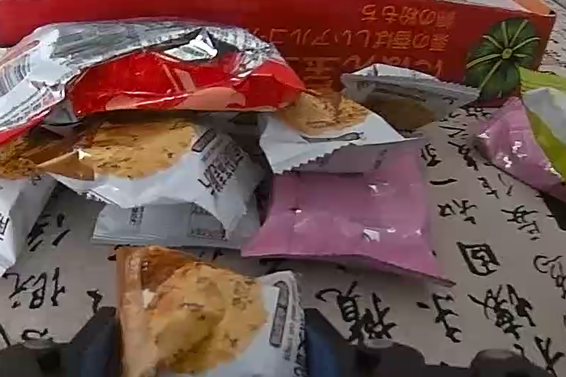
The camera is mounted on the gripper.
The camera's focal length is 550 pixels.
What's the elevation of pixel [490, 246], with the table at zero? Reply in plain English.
Relative to the table, the height of pixel [490, 246] is 0.000 m.
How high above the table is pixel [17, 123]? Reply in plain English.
Pixel [17, 123] is 0.051 m above the table.
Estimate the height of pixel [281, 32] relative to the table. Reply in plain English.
Measured up from the table, pixel [281, 32] is at 0.046 m.
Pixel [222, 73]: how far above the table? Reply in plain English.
Measured up from the table, pixel [222, 73] is at 0.060 m.
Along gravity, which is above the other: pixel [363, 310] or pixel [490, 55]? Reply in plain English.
Of pixel [363, 310] and pixel [490, 55], pixel [490, 55] is higher.
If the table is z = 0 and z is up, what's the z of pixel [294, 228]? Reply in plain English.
Pixel [294, 228] is 0.018 m above the table.
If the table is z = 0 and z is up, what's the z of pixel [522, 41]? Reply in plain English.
Relative to the table, the height of pixel [522, 41] is 0.049 m.
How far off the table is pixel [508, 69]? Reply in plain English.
Measured up from the table, pixel [508, 69] is at 0.029 m.
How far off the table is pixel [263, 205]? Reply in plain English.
Measured up from the table, pixel [263, 205] is at 0.017 m.
